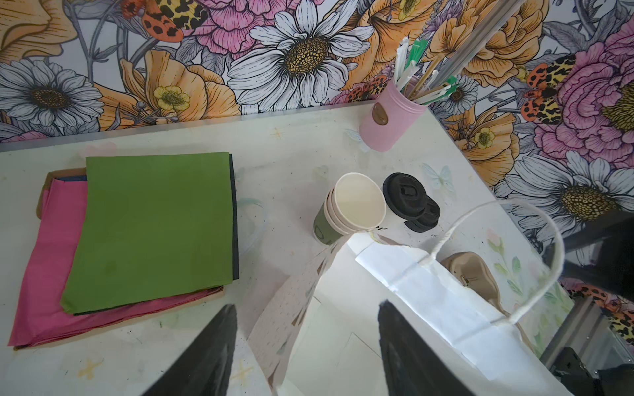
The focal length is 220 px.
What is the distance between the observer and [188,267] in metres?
0.313

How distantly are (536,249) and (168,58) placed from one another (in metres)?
1.062

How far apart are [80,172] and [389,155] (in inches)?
24.99

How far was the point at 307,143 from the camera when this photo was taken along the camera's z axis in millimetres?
547

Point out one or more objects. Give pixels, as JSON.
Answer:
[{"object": "loose black lid", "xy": [428, 216]}]

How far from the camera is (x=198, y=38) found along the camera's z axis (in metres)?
0.374

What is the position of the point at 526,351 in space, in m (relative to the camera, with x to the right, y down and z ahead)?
(0.168, 0.117, 0.172)

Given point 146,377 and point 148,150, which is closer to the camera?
point 146,377

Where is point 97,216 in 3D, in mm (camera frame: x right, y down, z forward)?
(-297, 35, 312)

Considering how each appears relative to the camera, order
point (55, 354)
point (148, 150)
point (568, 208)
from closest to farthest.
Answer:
point (55, 354) → point (148, 150) → point (568, 208)

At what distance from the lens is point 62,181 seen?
0.317 m

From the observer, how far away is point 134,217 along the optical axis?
0.321 meters

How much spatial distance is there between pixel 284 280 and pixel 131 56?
42.4cm

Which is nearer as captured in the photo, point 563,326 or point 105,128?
point 105,128

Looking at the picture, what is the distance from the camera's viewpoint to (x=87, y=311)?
26.6 centimetres

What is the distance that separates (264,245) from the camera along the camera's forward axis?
40.7 centimetres

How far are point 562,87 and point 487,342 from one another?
725 millimetres

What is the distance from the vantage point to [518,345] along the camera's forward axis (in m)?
0.176
